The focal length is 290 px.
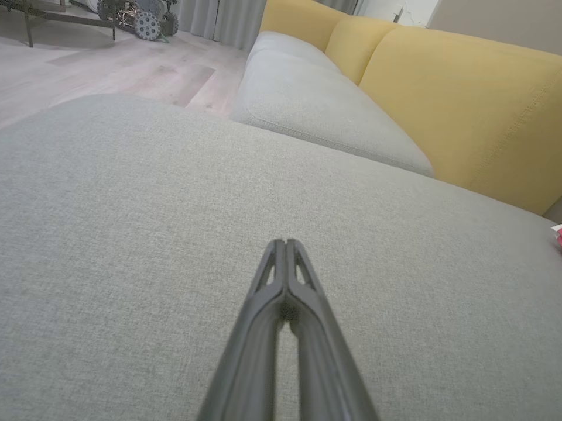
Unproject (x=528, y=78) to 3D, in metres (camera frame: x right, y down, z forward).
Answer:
(0.568, -0.306, 0.641)

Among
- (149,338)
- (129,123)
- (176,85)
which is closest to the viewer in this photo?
(149,338)

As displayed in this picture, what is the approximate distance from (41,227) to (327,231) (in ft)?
0.798

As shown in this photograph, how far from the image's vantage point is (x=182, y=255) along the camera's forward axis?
22.6cm

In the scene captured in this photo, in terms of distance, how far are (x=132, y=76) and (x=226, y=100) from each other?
52.4cm

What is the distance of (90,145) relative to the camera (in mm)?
309

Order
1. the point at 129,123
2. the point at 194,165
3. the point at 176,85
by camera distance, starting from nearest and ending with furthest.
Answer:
the point at 194,165 < the point at 129,123 < the point at 176,85

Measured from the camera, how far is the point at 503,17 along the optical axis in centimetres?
113.7

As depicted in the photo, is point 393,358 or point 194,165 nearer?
point 393,358

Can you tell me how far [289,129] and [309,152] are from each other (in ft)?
0.747

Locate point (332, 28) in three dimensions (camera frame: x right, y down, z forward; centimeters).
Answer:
(44.7, -157.3, 251.0)

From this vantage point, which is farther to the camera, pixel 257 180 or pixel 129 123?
pixel 129 123

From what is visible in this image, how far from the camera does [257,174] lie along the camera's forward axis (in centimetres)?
34.6

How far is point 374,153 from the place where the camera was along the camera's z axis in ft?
2.372

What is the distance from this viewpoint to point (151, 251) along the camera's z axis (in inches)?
8.68

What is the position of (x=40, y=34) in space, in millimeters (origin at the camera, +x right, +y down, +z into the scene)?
(-1451, -1070, 1702)

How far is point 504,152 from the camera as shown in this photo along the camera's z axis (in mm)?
676

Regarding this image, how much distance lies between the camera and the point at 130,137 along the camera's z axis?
345mm

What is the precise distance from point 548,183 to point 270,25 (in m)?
2.558

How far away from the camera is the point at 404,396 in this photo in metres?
0.198

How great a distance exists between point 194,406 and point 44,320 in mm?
105

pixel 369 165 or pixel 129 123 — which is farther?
pixel 369 165

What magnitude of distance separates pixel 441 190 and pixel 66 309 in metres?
0.531
